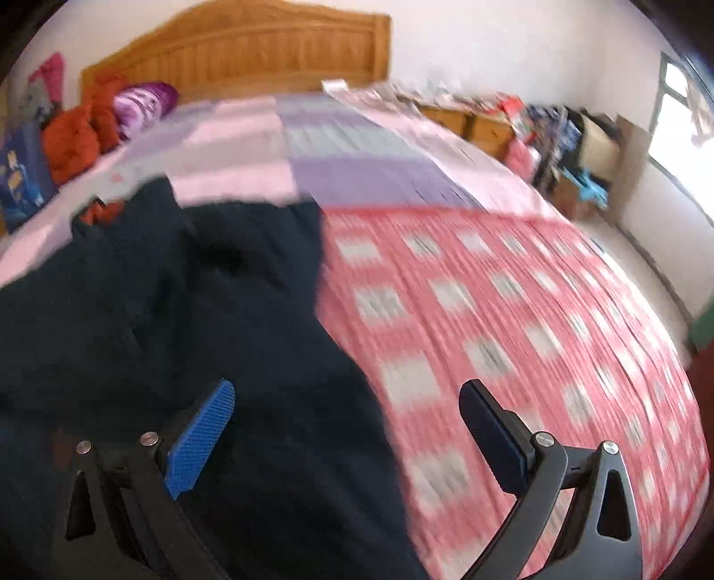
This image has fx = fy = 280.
[request] Guess how far the spot at (157, 468) is from the lens. Answer in millimetres.
[reply] 45 mm
[request] camera-to-spot at (517, 183) minus camera-to-spot at (424, 387), in millimetres?
[reply] 381 mm
[request] camera to the spot at (330, 285) distance pls
Answer in millimetres.
[reply] 255 mm
[request] Compare the spot at (393, 246) with the spot at (513, 221): which one is closer to the camera?
[reply] the spot at (393, 246)
[request] Find out if the spot at (500, 274) is farther than 600 mm from the camera
[reply] no
[request] Taking depth into account, what's the distance between the spot at (330, 285) and the spot at (157, 468), in millimetres?
[reply] 219 mm
[request] Calculate the distance from the spot at (517, 183) to the spot at (500, 274). Answer in millimetres.
[reply] 471 mm
[request] Find the real distance, not the image one, between the spot at (424, 387) and the spot at (393, 246). Answer in millimetres.
[reply] 169 mm
